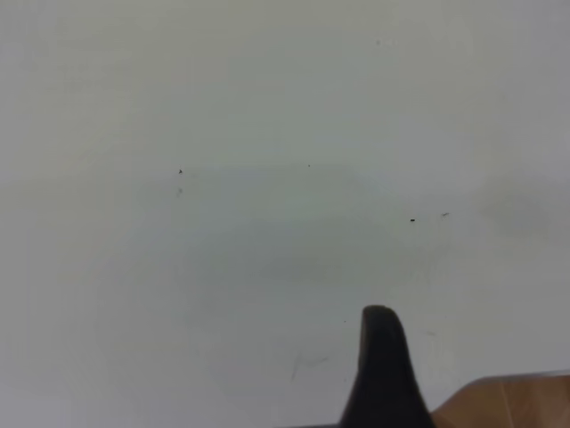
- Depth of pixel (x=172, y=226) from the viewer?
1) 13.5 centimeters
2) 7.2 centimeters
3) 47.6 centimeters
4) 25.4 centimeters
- 3
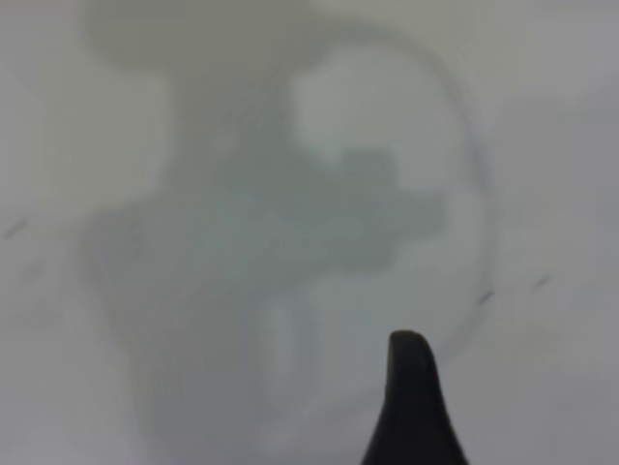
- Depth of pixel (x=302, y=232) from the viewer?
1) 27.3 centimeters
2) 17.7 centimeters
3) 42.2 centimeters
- 1
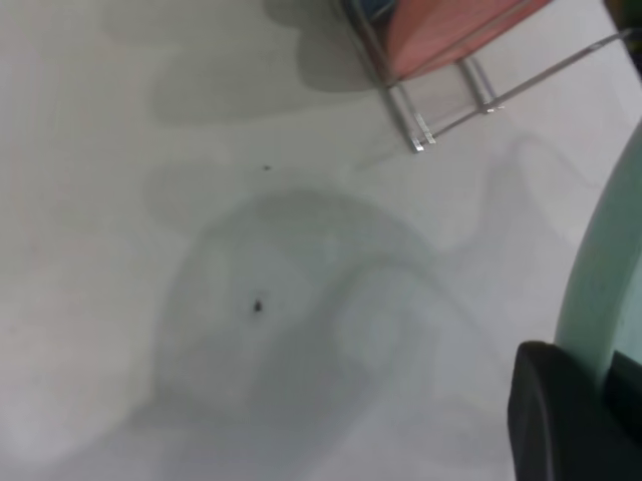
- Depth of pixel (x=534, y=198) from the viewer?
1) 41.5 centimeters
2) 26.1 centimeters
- 1
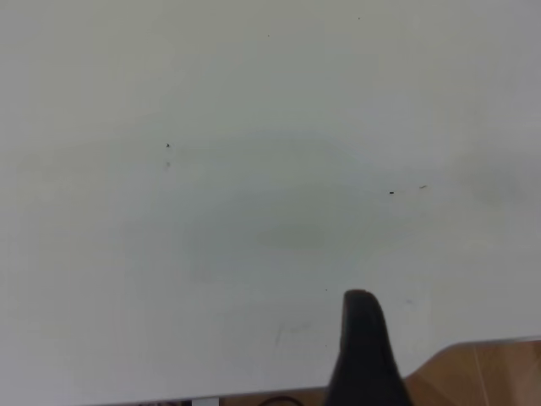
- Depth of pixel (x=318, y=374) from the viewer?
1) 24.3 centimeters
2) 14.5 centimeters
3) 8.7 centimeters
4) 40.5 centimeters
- 4
